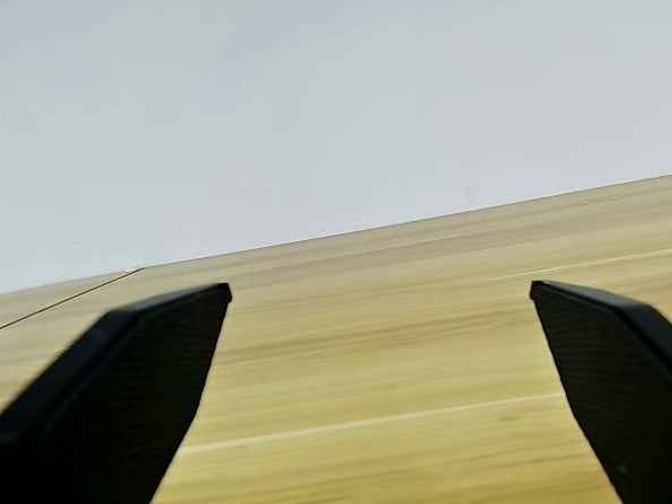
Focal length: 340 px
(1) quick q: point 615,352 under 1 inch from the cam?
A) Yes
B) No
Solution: B) No
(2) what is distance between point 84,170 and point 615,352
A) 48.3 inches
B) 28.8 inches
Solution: B) 28.8 inches
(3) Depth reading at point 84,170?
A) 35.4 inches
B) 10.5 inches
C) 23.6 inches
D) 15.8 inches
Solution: C) 23.6 inches
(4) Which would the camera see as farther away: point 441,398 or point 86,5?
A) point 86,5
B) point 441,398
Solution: A) point 86,5
